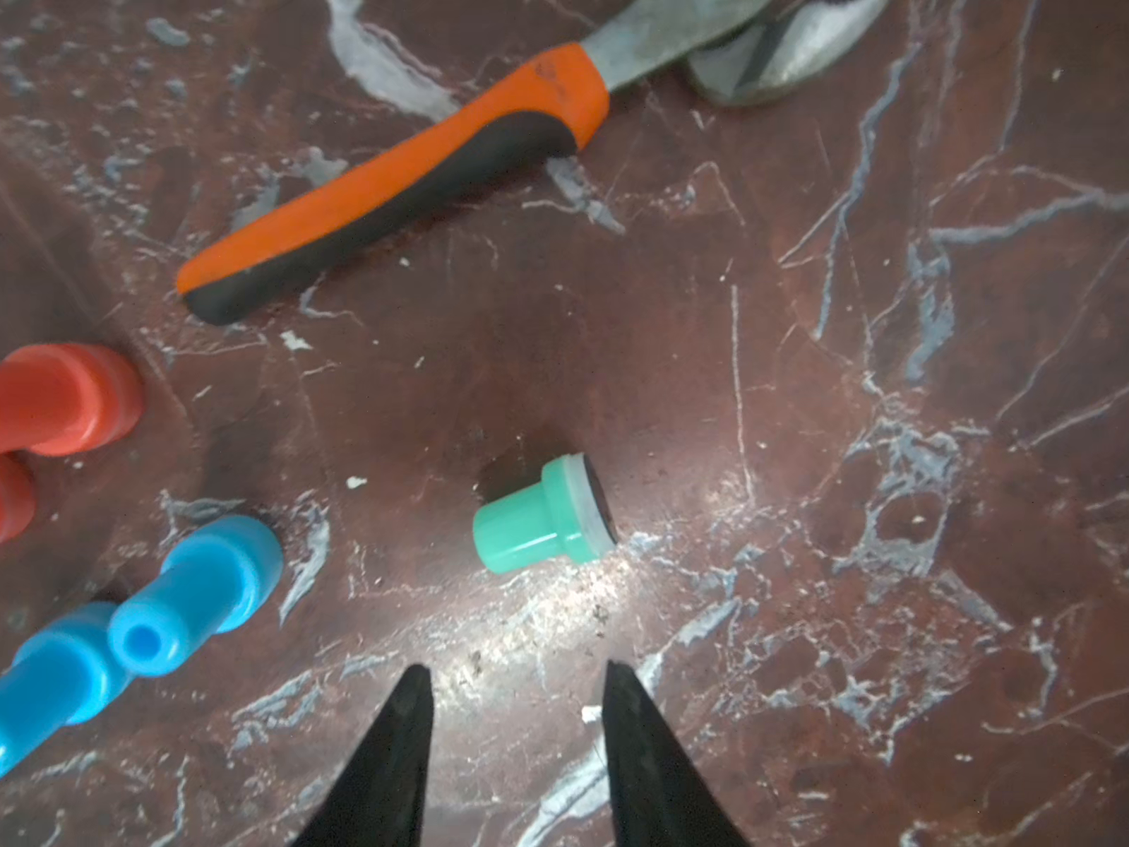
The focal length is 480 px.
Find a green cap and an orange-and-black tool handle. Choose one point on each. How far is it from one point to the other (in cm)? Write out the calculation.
Green cap: pixel (544, 522), depth: about 12.0 cm
Orange-and-black tool handle: pixel (534, 119), depth: about 10.8 cm
Offset in the image plane: about 8.8 cm
Depth offset = 12.0 - 10.8 = 1.2 cm
Total distance = sqrt(offset in the image plane^2 + depth offset^2) = sqrt(8.8^2 + 1.2^2) = 8.9 cm
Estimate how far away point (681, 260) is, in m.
0.131
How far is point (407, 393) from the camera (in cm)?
13.5
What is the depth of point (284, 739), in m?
0.150
